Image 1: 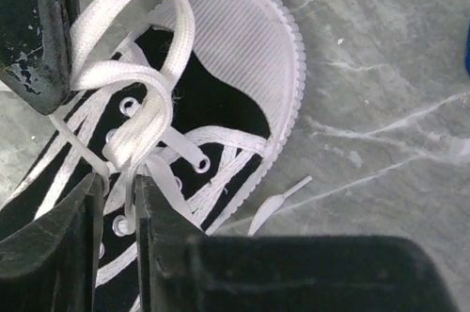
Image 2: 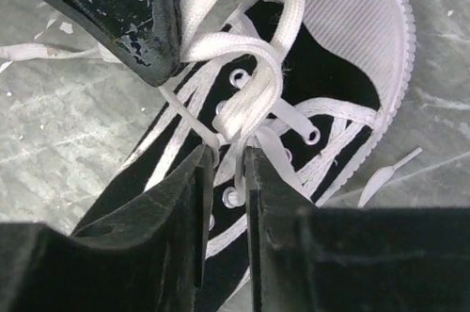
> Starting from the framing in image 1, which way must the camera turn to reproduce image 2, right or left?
left
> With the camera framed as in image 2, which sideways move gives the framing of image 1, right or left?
right
